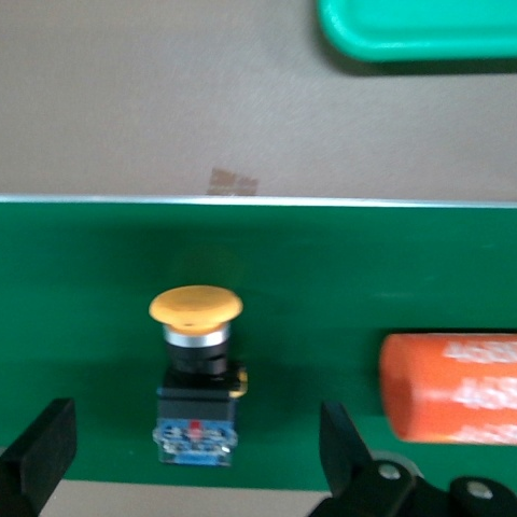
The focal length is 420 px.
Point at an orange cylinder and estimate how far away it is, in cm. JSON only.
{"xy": [476, 387], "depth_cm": 16.4}
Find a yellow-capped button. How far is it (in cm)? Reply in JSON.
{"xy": [197, 372], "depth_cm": 18.2}
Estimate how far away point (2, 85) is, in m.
0.250
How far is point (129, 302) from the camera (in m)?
0.199
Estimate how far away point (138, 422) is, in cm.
21.1
